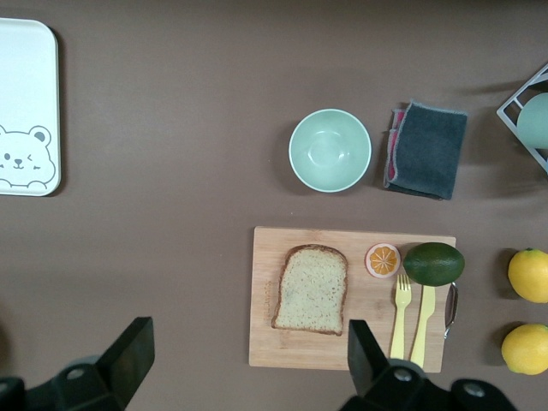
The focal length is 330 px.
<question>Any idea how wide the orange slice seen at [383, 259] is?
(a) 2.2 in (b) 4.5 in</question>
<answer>a</answer>
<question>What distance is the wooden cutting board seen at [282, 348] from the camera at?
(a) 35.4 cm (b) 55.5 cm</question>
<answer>b</answer>
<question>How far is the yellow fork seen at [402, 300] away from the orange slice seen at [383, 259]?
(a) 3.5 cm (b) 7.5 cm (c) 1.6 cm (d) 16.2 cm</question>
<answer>b</answer>
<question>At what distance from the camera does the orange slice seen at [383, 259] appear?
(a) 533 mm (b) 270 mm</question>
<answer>a</answer>
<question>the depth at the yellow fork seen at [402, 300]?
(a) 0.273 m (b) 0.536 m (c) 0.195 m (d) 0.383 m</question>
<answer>b</answer>
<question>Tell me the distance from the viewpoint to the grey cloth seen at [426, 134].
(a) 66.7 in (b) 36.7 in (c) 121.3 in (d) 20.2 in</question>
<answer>d</answer>
